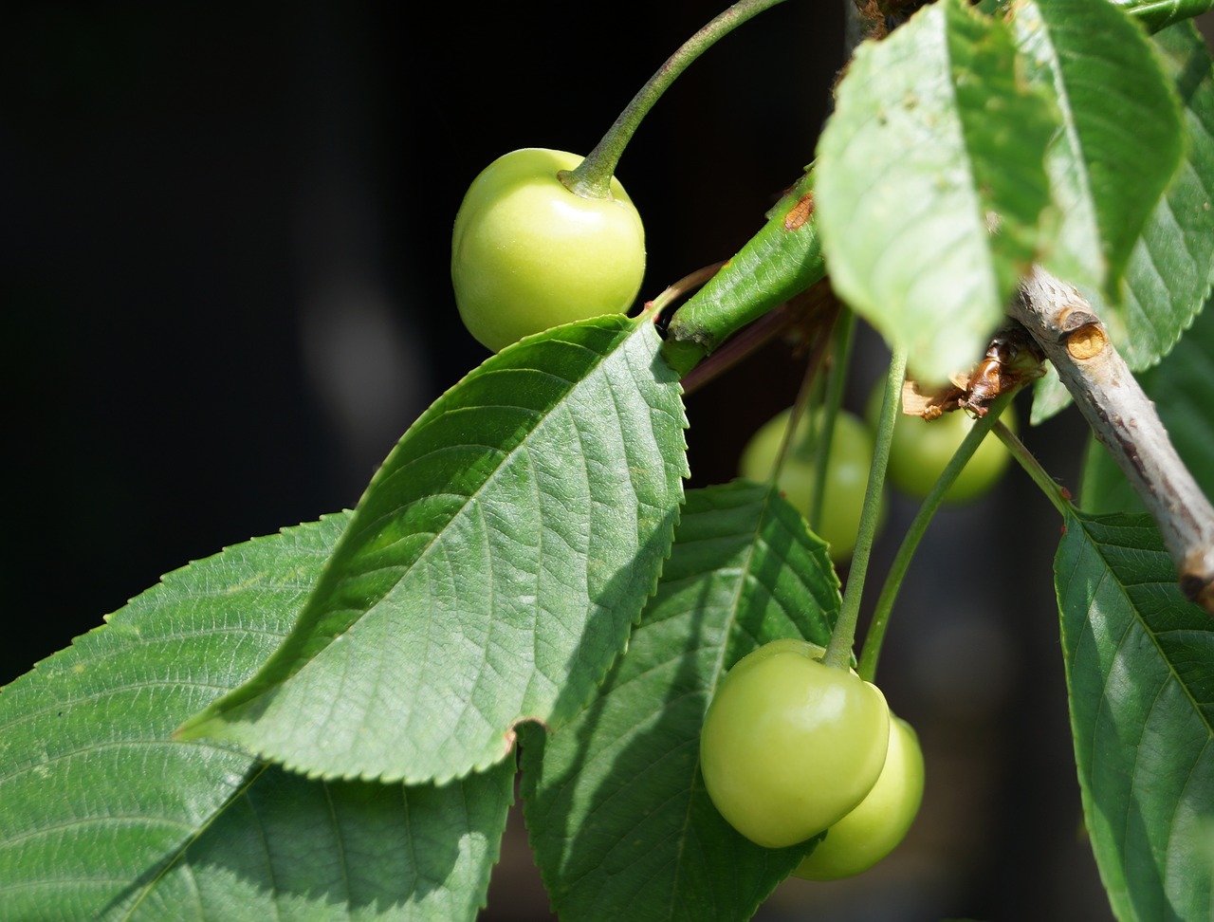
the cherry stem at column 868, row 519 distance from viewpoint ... 0.165 meters
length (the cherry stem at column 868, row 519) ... 0.030 meters
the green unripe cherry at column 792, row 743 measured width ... 0.016 meters
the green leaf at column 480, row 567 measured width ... 0.027 meters
